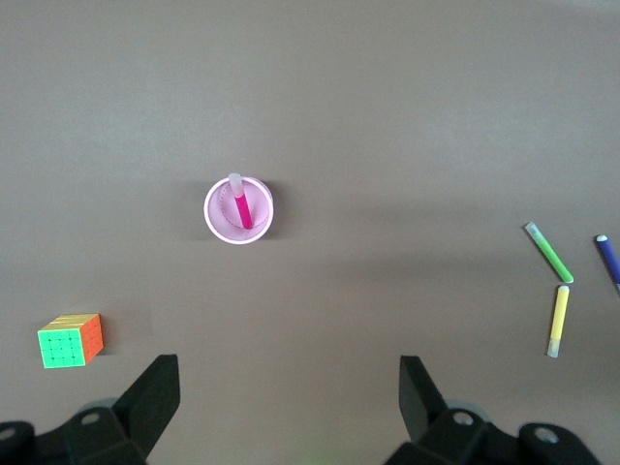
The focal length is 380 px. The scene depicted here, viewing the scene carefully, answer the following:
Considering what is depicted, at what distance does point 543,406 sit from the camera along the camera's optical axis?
27.27 inches

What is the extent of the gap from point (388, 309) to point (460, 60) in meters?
0.410

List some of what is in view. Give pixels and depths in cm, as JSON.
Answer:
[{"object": "pink cup", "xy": [214, 222], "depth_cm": 51.1}]

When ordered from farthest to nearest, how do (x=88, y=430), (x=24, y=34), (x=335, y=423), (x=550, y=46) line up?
(x=335, y=423), (x=550, y=46), (x=24, y=34), (x=88, y=430)

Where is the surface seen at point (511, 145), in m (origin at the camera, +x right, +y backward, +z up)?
(0.321, -0.601, 0.146)

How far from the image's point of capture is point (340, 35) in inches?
21.74

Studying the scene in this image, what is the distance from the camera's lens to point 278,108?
0.565 m

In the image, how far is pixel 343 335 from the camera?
638 millimetres

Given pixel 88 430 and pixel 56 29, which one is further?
pixel 56 29

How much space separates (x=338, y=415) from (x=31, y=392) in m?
0.516

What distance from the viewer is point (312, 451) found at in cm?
67.4

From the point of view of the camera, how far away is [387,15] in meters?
0.552

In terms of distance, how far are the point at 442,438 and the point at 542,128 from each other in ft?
2.120

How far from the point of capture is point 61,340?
0.544 metres

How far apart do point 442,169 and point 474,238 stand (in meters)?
0.130

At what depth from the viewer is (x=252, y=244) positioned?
23.59 inches

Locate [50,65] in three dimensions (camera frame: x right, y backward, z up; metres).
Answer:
(-0.374, -0.531, 0.245)

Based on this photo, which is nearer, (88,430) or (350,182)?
(88,430)
